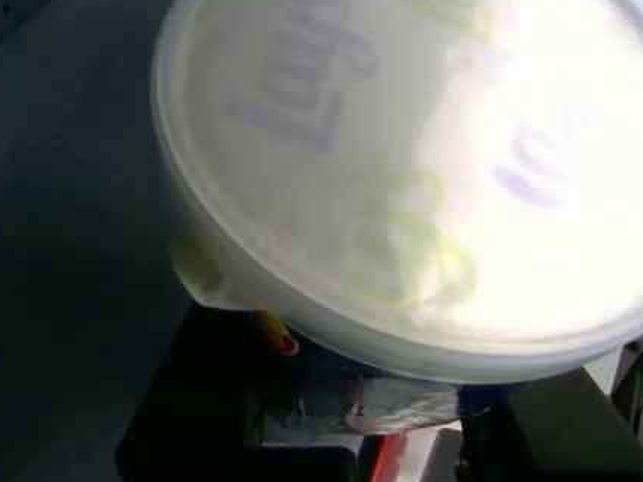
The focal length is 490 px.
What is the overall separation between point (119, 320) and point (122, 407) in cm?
4.1

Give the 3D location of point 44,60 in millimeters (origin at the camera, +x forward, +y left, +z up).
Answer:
(298, 170, 110)

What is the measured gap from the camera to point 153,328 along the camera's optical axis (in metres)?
0.241

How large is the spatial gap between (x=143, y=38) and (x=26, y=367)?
215mm

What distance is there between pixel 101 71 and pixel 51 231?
113 millimetres

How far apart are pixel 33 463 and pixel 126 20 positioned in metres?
0.268

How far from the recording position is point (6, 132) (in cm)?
27.1

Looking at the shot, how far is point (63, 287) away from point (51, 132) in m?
0.095

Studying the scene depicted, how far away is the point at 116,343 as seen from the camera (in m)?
0.235

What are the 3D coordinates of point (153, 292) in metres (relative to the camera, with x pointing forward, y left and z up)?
(0.248, 0.084, -0.026)

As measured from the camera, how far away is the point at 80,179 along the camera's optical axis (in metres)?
0.267

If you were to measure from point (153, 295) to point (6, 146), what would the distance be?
0.120 meters

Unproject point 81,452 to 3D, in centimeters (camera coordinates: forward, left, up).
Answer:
(21.1, 10.3, -9.1)

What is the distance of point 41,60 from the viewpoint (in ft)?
0.976

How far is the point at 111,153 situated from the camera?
0.278m

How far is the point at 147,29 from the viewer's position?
324 millimetres

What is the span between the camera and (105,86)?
0.297 m

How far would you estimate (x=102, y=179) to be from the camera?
0.886 feet
